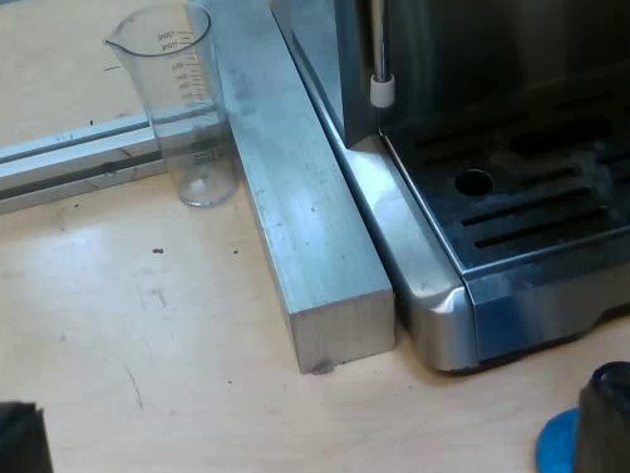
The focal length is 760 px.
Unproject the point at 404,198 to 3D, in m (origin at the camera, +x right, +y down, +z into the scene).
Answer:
(0.046, -0.019, 0.394)

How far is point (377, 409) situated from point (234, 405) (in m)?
0.072

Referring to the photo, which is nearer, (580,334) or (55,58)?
(580,334)

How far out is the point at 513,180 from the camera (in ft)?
1.281

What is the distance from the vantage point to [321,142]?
17.11 inches

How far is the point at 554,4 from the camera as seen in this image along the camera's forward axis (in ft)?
1.323

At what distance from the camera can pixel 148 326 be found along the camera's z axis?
1.373 ft

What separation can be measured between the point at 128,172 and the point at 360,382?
22.1 cm

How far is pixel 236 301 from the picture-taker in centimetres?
42.5

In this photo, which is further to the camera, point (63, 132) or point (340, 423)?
point (63, 132)

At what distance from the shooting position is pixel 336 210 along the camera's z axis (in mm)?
397

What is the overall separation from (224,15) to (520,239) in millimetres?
280

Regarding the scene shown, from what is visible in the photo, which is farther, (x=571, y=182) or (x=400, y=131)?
(x=400, y=131)

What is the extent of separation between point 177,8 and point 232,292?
6.37 inches

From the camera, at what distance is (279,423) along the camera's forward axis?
369 millimetres

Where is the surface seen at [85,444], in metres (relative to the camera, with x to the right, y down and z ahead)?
(-0.114, 0.103, 0.371)

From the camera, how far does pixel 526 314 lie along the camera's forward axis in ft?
1.165
